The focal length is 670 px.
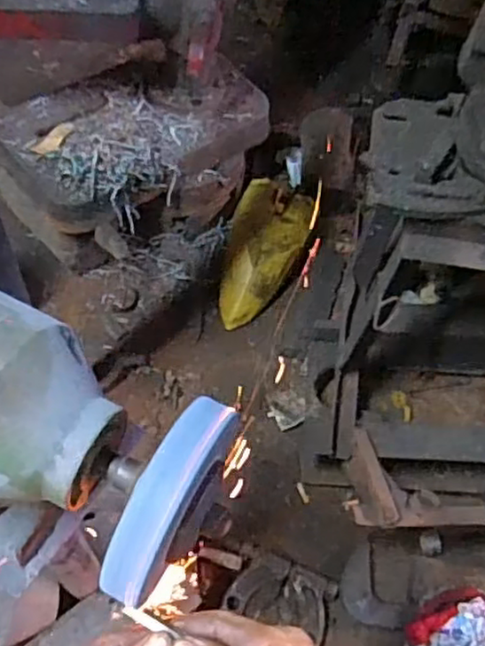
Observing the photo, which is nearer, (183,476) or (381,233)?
(183,476)

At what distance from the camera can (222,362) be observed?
1472 millimetres

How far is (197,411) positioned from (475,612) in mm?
1050

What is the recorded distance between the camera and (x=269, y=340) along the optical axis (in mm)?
1517

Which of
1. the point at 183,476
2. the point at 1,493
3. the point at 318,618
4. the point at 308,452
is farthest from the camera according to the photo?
the point at 308,452

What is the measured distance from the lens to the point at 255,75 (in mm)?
2131

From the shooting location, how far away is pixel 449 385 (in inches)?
59.48

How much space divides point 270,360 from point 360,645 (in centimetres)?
59.6

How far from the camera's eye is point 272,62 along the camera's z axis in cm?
212.3

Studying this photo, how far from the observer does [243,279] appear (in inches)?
59.66

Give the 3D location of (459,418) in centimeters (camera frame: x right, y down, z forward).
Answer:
(48.0, 21.2, 149.2)

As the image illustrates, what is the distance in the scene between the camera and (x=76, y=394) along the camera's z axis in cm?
39.5

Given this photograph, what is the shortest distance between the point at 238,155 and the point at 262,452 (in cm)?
68.4

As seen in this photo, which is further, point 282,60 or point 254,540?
point 282,60

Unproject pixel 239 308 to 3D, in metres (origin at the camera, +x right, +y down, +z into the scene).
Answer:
(-0.006, -0.032, 1.506)

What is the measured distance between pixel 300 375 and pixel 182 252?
0.414m

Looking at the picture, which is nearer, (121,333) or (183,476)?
(183,476)

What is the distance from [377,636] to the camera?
122.8 centimetres

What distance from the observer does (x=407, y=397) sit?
4.884 ft

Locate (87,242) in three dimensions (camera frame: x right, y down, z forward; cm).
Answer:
(-33.9, -17.4, 147.7)

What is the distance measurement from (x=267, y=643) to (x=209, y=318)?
117.1 cm

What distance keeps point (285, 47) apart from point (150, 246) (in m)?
0.892

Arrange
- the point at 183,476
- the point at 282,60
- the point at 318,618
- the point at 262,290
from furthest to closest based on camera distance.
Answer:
the point at 282,60, the point at 262,290, the point at 318,618, the point at 183,476
